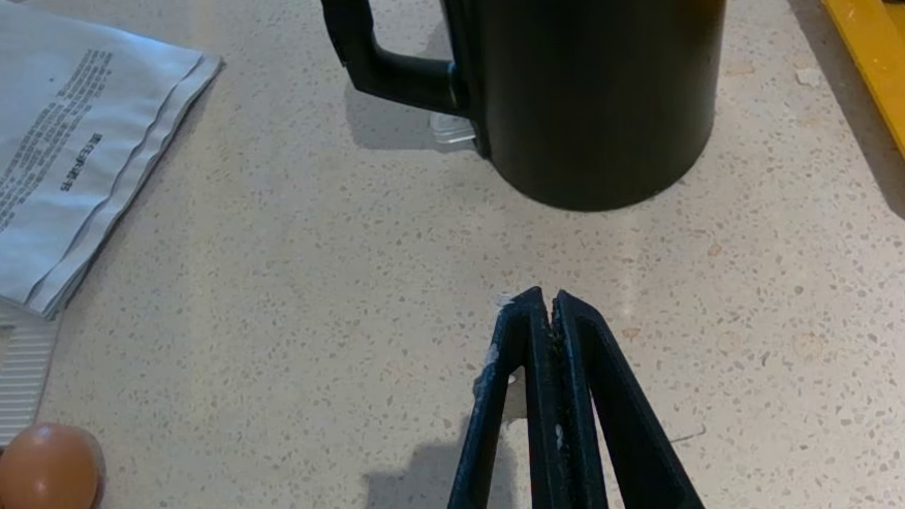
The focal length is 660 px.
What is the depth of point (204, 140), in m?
0.440
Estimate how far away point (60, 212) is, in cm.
43.3
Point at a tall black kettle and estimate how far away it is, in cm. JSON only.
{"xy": [589, 78], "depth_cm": 28.7}
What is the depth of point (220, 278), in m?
0.399
